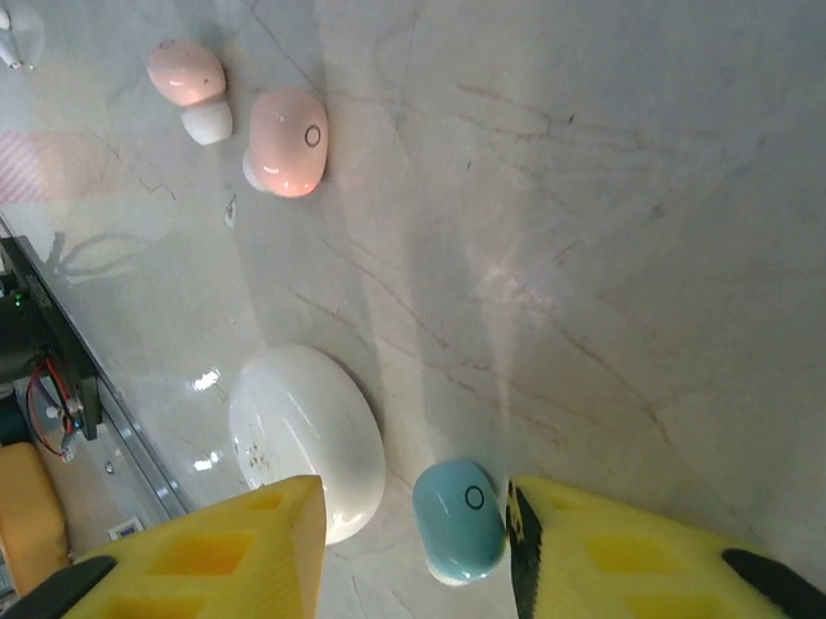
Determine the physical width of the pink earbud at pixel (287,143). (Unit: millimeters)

That'd be about 15 mm.

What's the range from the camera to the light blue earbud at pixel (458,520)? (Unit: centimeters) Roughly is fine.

That's 9 cm.

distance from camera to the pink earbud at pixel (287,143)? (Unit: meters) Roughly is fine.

About 0.10 m from the camera.

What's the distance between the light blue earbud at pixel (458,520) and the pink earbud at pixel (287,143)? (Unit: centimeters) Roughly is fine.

Just about 8 cm.

